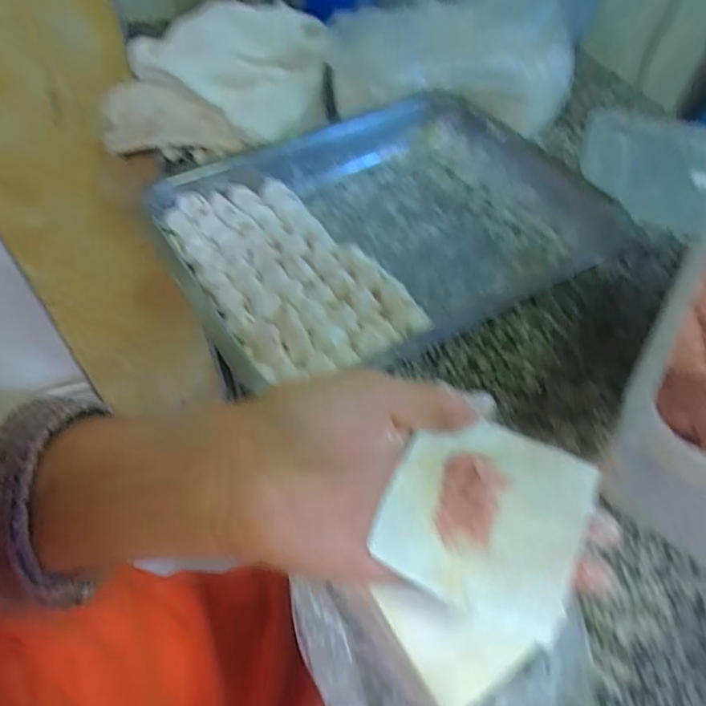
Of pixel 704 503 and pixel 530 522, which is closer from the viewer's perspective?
pixel 530 522

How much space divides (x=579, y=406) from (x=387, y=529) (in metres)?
0.234

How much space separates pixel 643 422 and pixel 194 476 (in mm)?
224

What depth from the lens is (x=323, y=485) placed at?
20.0 cm

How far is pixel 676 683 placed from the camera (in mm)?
275

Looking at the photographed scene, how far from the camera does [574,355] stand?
0.409 metres

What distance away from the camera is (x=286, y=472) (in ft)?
0.636

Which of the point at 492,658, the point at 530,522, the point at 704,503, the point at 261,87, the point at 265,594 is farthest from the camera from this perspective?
the point at 261,87

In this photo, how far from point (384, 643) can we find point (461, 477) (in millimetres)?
110

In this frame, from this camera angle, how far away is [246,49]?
54.2cm

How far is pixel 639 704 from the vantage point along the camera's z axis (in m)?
0.269

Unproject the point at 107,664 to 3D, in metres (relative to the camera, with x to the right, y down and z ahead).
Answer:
(-0.188, 0.239, 0.406)

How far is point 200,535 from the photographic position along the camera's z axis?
7.74 inches

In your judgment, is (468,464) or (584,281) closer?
(468,464)

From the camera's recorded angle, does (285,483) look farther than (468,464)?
No

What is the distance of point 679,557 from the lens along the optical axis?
315 millimetres

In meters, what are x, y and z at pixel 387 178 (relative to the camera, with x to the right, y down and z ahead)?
(0.034, -0.176, 0.532)

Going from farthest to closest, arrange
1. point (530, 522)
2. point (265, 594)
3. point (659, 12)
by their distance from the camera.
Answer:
point (659, 12) > point (265, 594) > point (530, 522)

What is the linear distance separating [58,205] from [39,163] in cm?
6.7

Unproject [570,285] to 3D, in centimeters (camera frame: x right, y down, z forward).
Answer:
(18.1, -5.6, 43.8)

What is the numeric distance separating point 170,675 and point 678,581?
0.387 m

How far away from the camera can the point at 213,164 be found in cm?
51.3

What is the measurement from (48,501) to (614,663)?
0.289 meters
